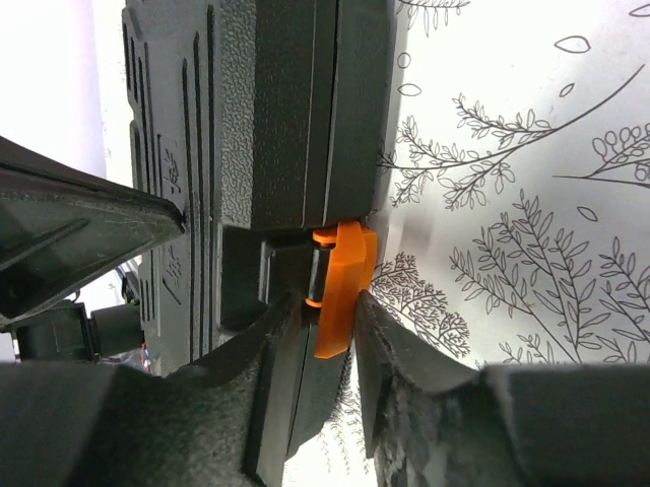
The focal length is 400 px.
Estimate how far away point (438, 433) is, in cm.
4.2
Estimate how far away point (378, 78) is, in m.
0.143
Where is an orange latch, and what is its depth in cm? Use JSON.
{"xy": [352, 258], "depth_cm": 13.9}
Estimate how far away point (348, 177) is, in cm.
14.6
